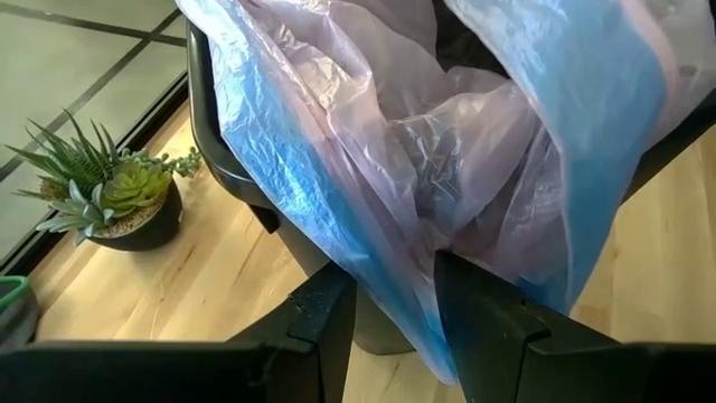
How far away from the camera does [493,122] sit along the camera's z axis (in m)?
0.096

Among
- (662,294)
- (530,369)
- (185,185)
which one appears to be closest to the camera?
(530,369)

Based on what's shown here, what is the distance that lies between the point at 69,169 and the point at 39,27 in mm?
2857

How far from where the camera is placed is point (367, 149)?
3.37 inches

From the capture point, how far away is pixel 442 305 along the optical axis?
9.6 cm

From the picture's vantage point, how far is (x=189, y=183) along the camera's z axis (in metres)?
0.453

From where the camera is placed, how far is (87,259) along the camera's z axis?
404 millimetres

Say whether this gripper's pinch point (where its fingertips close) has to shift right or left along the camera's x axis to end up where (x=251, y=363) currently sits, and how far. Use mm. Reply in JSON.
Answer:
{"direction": "left", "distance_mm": 21}

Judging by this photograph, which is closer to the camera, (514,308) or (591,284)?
(514,308)

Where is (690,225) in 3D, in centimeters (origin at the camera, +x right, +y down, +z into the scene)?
(34.6, 2.2, 37.5)

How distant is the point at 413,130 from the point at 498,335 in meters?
0.055

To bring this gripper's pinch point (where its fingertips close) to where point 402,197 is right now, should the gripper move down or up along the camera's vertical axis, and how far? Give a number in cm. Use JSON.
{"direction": "up", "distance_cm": 2.1}

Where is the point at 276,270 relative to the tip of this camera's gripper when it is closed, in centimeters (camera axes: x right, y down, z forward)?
(-9.8, 5.0, 27.1)

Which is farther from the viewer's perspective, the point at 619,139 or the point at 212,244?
the point at 212,244

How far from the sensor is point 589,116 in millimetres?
84

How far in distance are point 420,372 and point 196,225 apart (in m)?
0.290

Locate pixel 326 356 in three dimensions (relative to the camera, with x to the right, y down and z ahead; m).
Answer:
(-0.006, 0.027, 0.065)

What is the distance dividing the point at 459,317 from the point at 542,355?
0.107ft

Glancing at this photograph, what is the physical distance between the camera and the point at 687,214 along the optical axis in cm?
38.2

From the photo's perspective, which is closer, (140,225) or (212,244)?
(140,225)

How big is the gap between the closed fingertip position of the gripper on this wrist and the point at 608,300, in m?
0.330

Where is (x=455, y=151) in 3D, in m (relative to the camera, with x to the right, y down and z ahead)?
(0.026, -0.014, 0.097)

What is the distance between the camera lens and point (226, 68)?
8.5cm

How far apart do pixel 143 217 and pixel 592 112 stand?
1.255 feet

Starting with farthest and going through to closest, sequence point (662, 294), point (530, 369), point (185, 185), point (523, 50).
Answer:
point (185, 185)
point (662, 294)
point (523, 50)
point (530, 369)

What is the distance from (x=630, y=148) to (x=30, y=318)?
501 millimetres

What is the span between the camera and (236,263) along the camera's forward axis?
388mm
